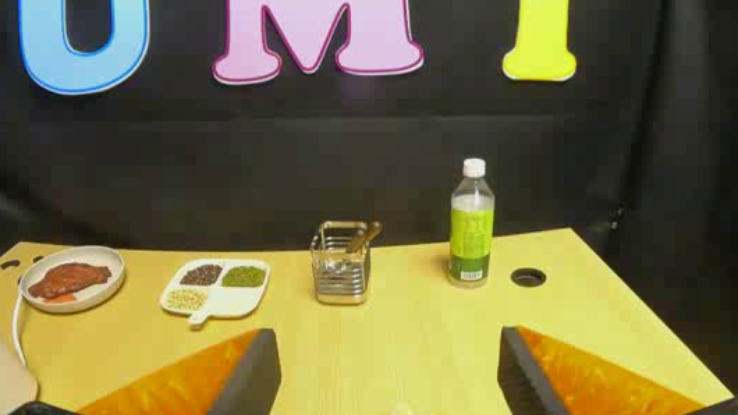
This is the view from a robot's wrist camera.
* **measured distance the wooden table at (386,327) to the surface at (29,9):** 35.6 in
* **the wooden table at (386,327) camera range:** 23.5 in
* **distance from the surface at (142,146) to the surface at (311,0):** 16.9 in
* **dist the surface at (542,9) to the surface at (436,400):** 29.3 in
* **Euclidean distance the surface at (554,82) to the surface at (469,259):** 17.2 in
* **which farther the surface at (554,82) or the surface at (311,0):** The surface at (554,82)
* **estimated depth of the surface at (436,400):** 18.1 in
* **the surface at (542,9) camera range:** 28.1 in
